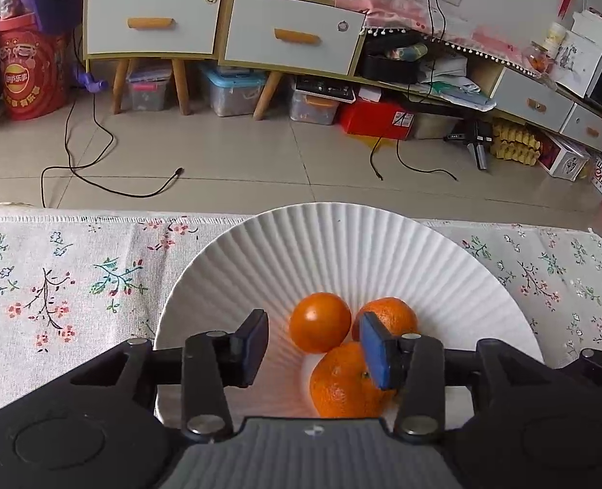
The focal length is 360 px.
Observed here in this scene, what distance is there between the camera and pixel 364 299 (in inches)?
8.53

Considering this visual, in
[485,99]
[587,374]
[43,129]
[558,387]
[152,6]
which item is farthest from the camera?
[485,99]

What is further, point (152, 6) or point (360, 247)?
point (152, 6)

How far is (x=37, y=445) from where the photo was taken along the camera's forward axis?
44 mm

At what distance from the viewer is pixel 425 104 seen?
1.09 metres

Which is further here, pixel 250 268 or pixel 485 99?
pixel 485 99

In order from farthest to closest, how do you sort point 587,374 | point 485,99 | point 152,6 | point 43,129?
point 485,99 > point 43,129 > point 152,6 > point 587,374

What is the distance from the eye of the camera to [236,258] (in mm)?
192

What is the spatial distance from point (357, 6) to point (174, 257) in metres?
0.91

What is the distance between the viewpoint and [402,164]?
1.06 meters

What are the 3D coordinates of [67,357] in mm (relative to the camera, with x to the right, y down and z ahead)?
(-130, 63, 163)

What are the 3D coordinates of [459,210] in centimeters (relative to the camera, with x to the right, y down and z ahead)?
(45.5, -9.6, 96.8)

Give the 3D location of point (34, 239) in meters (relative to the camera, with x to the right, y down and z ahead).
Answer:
(-0.192, -0.002, 0.207)

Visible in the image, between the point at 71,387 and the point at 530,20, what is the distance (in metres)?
1.76

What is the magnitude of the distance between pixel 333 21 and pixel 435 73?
396 millimetres

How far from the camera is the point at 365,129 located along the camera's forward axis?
3.656 feet

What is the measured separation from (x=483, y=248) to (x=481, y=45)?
100.3 cm

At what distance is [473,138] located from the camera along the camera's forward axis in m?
1.16

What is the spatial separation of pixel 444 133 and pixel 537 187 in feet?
1.58

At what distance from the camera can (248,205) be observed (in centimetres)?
80.1

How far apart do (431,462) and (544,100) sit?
1527 mm

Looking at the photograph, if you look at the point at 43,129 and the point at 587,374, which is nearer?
the point at 587,374

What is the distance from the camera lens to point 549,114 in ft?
3.77
